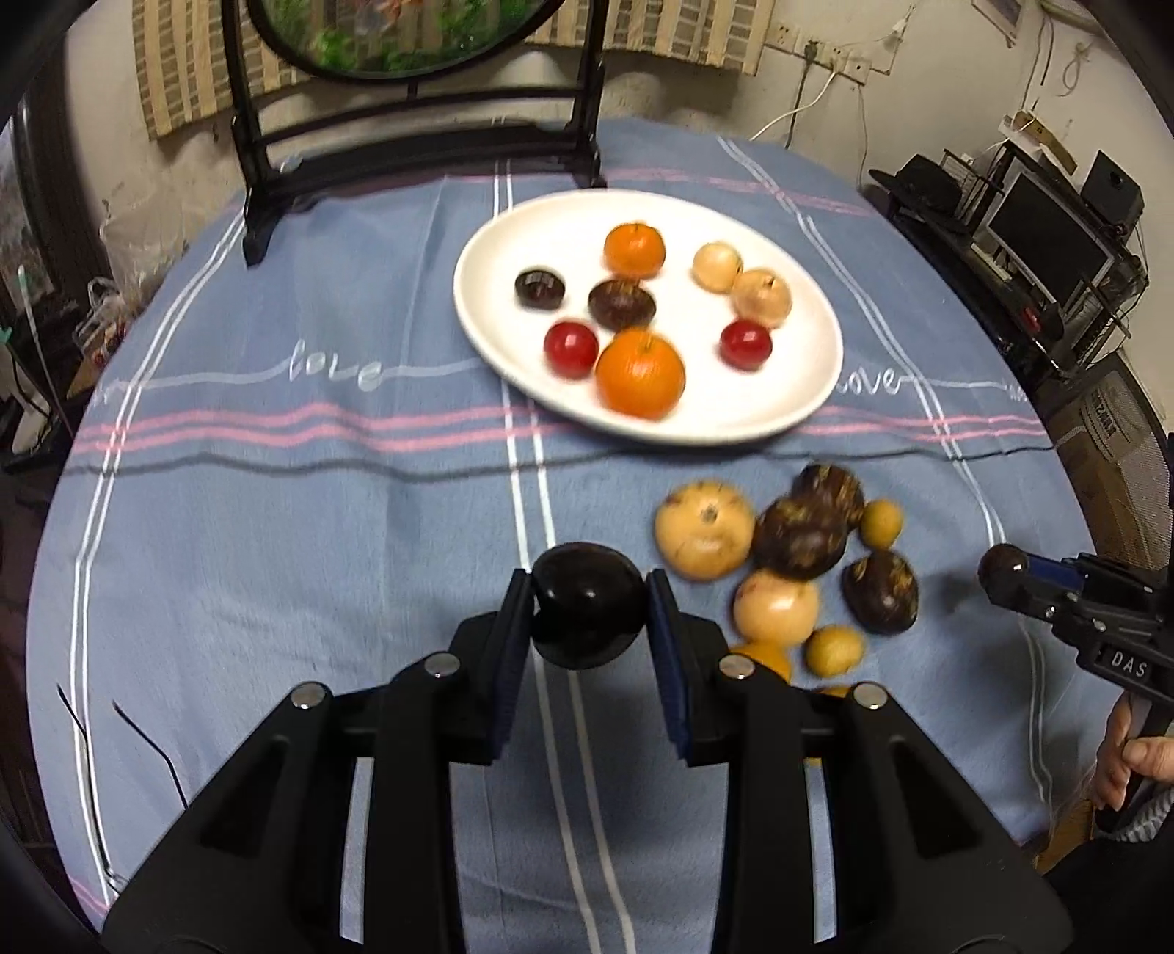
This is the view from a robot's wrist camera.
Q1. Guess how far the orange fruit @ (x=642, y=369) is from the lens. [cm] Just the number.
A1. 20.9

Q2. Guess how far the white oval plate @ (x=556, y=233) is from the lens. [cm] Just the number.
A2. 31.4

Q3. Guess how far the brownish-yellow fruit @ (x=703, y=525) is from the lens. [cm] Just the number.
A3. 18.8

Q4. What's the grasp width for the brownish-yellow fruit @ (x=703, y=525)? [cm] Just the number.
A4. 4.5

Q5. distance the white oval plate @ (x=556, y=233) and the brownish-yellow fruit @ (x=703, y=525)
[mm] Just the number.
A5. 251

